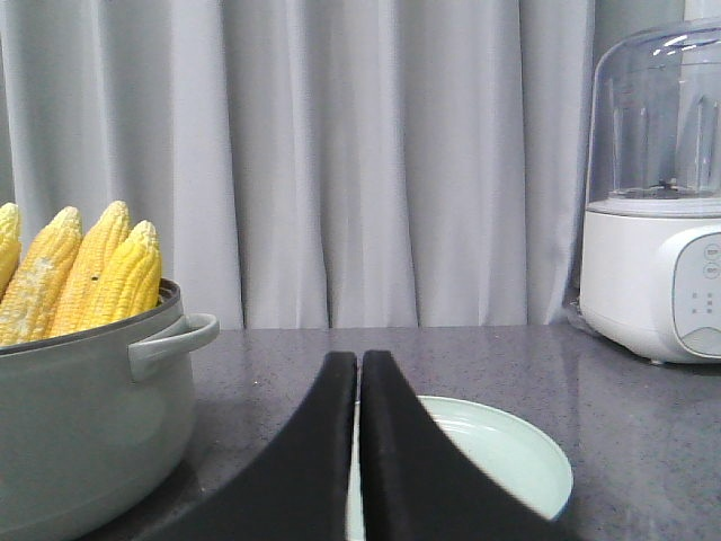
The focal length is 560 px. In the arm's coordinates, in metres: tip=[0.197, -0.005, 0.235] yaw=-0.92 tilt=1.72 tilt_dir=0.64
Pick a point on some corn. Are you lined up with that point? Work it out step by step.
Corn: pixel (38, 278)
Going straight down, the gripper lands: below the picture
Error right in the picture ≈ -0.255 m
Error up in the picture ≈ 0.332 m
Picture right, in the arm's axes = (cos(yaw), sin(yaw)) = (cos(-0.92), sin(-0.92)) = (0.606, -0.796)
Picture up, in the arm's axes = (-sin(yaw), cos(yaw)) = (0.796, 0.606)
Move = error right * picture right + error up * picture up = -0.255 * (0.606, -0.796) + 0.332 * (0.796, 0.606) = (0.110, 0.404) m
Goal = tip + move = (0.197, -0.005) + (0.110, 0.404) = (0.307, 0.399) m
Distance to move = sqrt(0.110^2 + 0.404^2) = 0.419 m
Lined up (within 0.02 m)? 0.419 >= 0.02, so no
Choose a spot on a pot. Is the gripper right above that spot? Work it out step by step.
Pot: pixel (98, 400)
Going straight down, the gripper lands: below the picture
Error right in the picture ≈ -0.153 m
Error up in the picture ≈ 0.195 m
Picture right, in the arm's axes = (cos(yaw), sin(yaw)) = (cos(-0.92), sin(-0.92)) = (0.606, -0.796)
Picture up, in the arm's axes = (-sin(yaw), cos(yaw)) = (0.796, 0.606)
Move = error right * picture right + error up * picture up = -0.153 * (0.606, -0.796) + 0.195 * (0.796, 0.606) = (0.063, 0.240) m
Goal = tip + move = (0.197, -0.005) + (0.063, 0.240) = (0.260, 0.235) m
Distance to move = sqrt(0.063^2 + 0.240^2) = 0.248 m
Lined up (within 0.02 m)? 0.248 >= 0.02, so no
